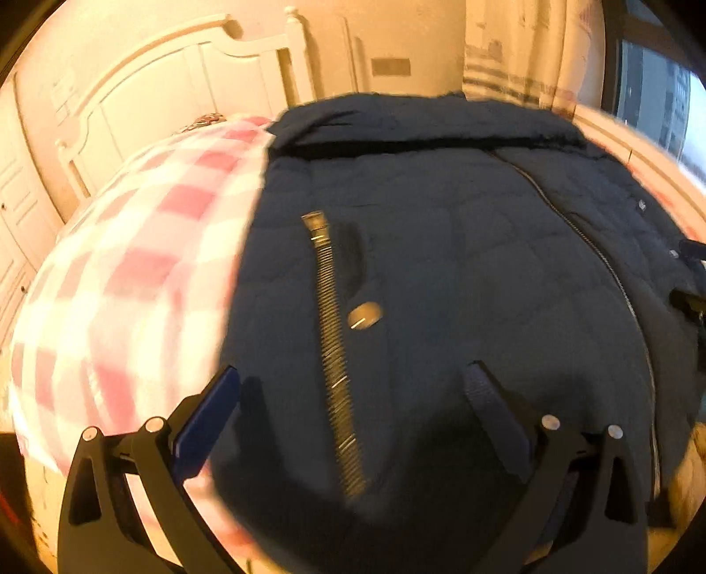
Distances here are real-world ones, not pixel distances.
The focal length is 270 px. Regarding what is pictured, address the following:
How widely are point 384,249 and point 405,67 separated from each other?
123.7 cm

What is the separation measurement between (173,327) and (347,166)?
0.222m

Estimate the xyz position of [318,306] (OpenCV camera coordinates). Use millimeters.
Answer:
(-19, 9, 153)

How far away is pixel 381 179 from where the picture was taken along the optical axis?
228 mm

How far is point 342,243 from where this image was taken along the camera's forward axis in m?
0.183

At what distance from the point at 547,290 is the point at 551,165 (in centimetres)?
21.7

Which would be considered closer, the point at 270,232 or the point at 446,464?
the point at 446,464

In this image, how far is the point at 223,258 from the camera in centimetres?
21.7

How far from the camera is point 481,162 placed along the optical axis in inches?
9.11

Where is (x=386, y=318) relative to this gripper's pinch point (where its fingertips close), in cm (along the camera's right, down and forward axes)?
(1.8, -2.0, 1.0)

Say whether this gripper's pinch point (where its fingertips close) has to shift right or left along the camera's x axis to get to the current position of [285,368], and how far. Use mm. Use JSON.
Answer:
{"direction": "left", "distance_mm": 34}

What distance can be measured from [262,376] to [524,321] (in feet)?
0.448

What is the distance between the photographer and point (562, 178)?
0.210m

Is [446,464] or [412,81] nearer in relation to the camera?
[446,464]

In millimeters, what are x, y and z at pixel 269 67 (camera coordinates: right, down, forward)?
(-348, -935, 816)

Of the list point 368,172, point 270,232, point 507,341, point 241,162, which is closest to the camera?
point 507,341

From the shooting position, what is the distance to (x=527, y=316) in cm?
12.0

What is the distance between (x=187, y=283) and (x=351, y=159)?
0.207m

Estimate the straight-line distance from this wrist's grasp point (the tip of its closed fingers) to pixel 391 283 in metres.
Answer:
0.050

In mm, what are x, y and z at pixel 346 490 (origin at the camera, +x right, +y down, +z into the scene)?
(-3, 82, 90)

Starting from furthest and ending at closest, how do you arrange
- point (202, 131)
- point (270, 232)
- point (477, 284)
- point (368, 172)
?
point (202, 131), point (368, 172), point (270, 232), point (477, 284)

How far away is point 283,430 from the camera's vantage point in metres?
0.109

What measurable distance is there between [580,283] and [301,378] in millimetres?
174

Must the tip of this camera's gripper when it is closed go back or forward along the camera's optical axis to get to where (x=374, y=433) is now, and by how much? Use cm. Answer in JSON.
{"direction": "back", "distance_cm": 2.6}

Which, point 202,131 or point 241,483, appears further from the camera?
point 202,131

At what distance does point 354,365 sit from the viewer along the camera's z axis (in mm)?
127

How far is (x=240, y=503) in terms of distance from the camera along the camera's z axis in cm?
8.5
